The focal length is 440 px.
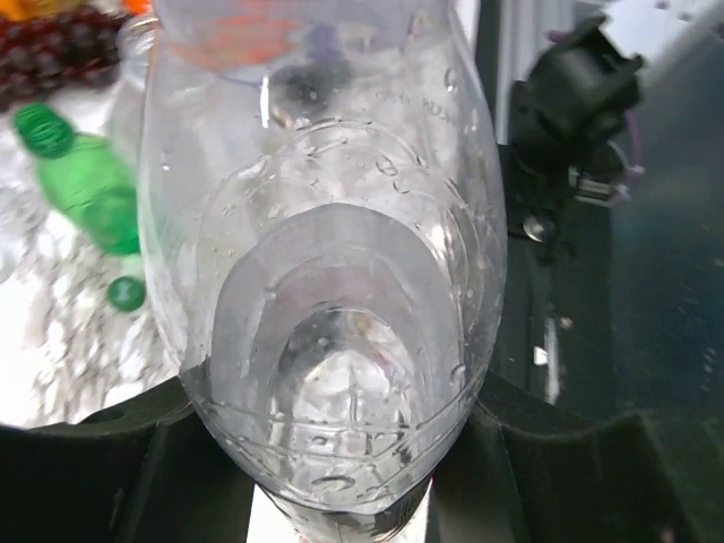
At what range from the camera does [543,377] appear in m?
0.40

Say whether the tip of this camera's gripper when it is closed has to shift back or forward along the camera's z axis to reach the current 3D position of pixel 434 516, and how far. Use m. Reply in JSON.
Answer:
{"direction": "forward", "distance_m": 0.204}

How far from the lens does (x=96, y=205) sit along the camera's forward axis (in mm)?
315

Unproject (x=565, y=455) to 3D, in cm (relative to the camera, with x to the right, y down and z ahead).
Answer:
(2.1, 1.8, 4.5)

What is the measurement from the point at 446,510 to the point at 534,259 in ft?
1.25

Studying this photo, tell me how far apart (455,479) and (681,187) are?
54.1cm

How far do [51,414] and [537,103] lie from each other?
48.1 cm

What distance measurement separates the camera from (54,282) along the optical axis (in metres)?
0.39

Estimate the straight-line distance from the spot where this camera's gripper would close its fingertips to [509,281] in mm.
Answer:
320

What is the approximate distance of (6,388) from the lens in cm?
35.3

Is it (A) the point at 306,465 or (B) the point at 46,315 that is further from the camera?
(B) the point at 46,315

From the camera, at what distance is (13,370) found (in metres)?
0.36

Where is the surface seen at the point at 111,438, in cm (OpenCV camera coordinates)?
(-3.1, 2.0, 5.4)

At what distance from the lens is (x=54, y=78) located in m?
0.43

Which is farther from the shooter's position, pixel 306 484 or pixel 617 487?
pixel 306 484

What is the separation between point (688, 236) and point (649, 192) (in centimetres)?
6.1

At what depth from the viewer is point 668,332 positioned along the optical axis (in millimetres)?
428

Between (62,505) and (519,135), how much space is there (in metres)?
0.49

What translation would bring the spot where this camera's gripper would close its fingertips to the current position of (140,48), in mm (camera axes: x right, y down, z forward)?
(-101, -128, 60)

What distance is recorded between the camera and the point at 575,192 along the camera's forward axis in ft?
1.53

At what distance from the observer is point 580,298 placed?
42.9cm

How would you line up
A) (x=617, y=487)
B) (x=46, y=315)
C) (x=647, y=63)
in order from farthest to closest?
(x=46, y=315) → (x=647, y=63) → (x=617, y=487)

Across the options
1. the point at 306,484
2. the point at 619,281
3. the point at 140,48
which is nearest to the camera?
the point at 306,484

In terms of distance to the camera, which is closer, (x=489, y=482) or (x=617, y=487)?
(x=617, y=487)

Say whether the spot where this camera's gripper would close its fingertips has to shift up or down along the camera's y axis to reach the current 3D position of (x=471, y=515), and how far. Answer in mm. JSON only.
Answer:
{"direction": "down", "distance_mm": 23}

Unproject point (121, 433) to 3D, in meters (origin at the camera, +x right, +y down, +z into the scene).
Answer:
(-0.033, 0.021, 0.059)

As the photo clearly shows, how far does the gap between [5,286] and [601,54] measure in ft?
1.75
